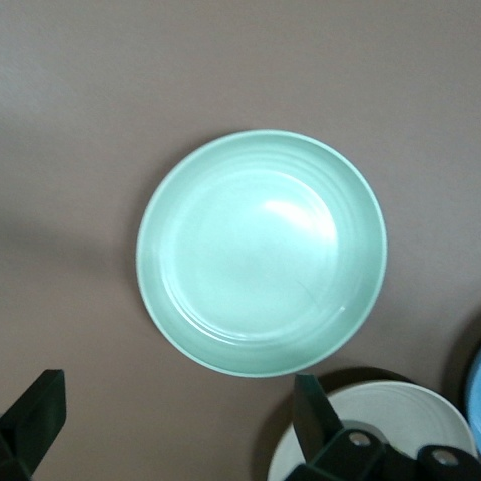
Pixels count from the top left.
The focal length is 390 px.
The mint-green plate is roughly 0.197 meters across.
The picture puts the mint-green plate at a depth of 0.323 meters.
